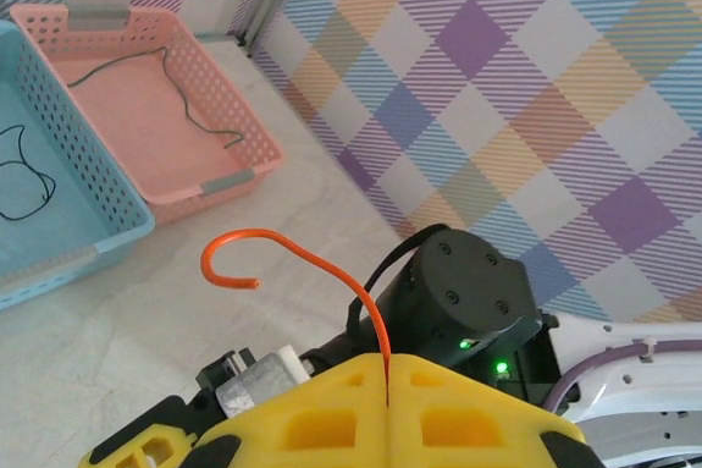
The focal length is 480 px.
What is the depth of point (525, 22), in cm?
67.5
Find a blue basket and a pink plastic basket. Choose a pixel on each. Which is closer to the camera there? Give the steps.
Blue basket: pixel (82, 231), depth ~ 51.3 cm
Pink plastic basket: pixel (180, 166), depth ~ 63.7 cm
Comparison: 51.3 < 63.7
Closer: blue basket
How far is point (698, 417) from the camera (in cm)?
37.9
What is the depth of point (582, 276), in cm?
74.7
